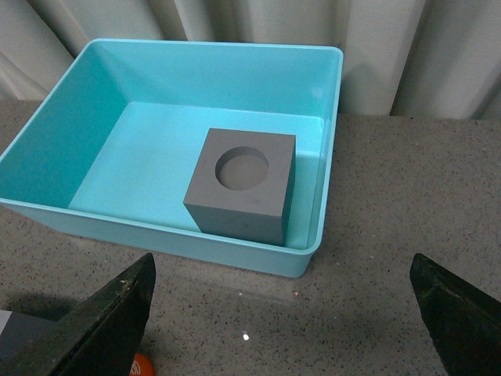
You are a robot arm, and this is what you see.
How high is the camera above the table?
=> About 31.8cm.
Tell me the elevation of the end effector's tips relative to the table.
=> About 22.0cm.
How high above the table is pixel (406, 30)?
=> About 11.8cm.
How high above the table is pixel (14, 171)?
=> About 8.3cm.
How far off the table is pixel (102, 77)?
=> About 5.9cm.
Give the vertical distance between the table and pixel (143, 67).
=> About 6.5cm.
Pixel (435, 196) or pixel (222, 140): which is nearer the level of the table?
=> Pixel (435, 196).
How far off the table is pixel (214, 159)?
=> About 8.3cm.
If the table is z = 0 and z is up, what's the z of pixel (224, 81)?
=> About 4.9cm.
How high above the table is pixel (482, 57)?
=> About 8.3cm.
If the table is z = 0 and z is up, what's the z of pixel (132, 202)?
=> About 0.0cm.
